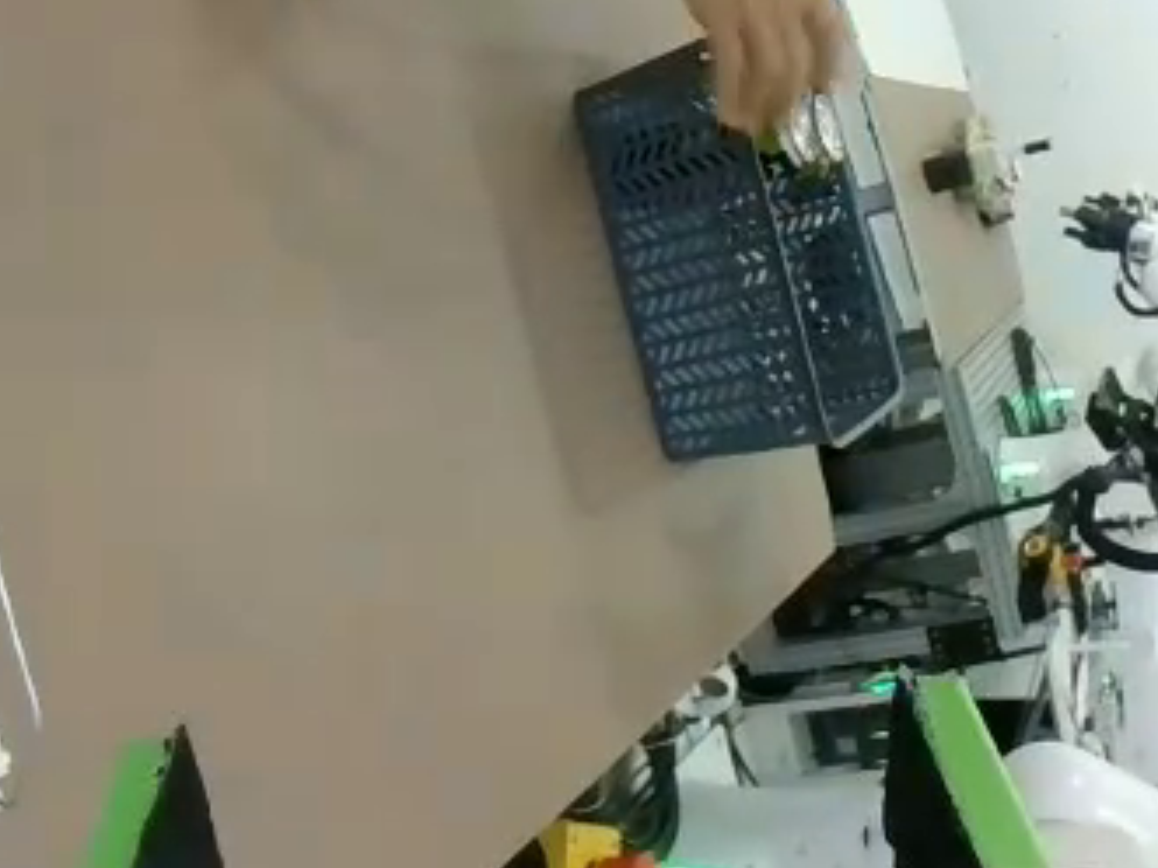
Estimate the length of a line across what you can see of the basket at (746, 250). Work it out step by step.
Actual span: about 27.4 cm
Edges: (687, 47), (794, 446)
Span in the image = sqrt((794 - 687)^2 + (446 - 47)^2) = 413 px
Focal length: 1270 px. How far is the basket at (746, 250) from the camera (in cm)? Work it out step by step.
Distance from the camera = focal length * actual span / span in the image = 1270 * 27.4 / 413 = 84.3 cm
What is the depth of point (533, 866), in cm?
86.3
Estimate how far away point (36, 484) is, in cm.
45.6
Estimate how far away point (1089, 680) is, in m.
2.615
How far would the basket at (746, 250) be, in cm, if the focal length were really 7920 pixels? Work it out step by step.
Distance from the camera = focal length * actual span / span in the image = 7920 * 27.4 / 413 = 525.4 cm
